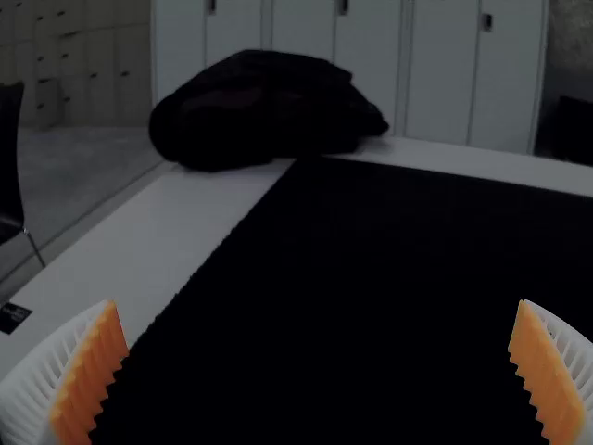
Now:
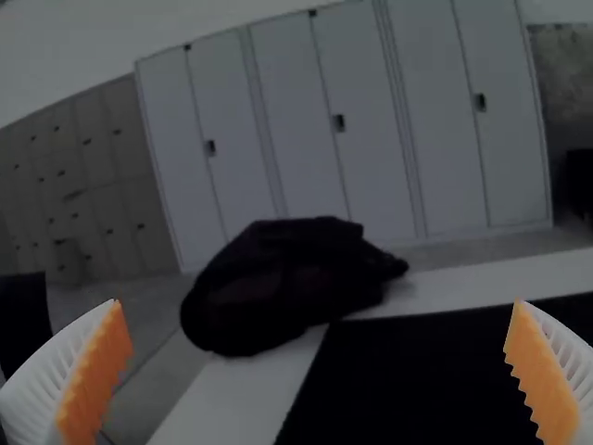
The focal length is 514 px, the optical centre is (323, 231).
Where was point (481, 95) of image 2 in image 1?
[489, 16]
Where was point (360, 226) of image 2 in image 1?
[350, 74]
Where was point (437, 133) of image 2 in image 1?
[438, 41]
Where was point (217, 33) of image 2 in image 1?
out of view
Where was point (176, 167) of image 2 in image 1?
[173, 21]
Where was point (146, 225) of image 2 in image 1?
[130, 74]
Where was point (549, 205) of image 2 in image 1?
[533, 139]
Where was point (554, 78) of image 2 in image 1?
[565, 25]
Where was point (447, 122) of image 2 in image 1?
[450, 33]
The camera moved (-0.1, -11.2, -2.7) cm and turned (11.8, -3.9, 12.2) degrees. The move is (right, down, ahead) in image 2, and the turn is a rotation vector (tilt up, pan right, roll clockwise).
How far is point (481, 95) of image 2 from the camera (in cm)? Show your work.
Match in image 1: (489, 16)
Lens distortion: too large to triangulate
Depth ≈ 316.9 cm
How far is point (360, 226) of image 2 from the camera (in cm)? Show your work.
Match in image 1: (350, 74)
Lens distortion: too large to triangulate
Depth ≈ 109.4 cm
